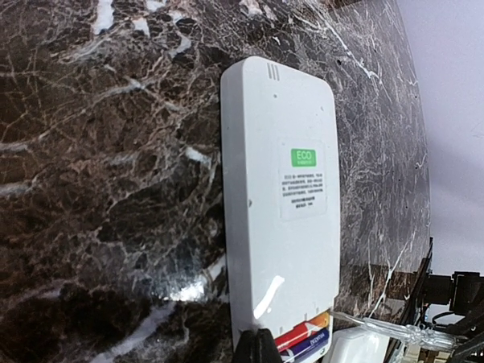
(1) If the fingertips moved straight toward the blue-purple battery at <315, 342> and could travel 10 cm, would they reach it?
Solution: yes
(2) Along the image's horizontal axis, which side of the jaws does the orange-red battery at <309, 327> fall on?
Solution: right
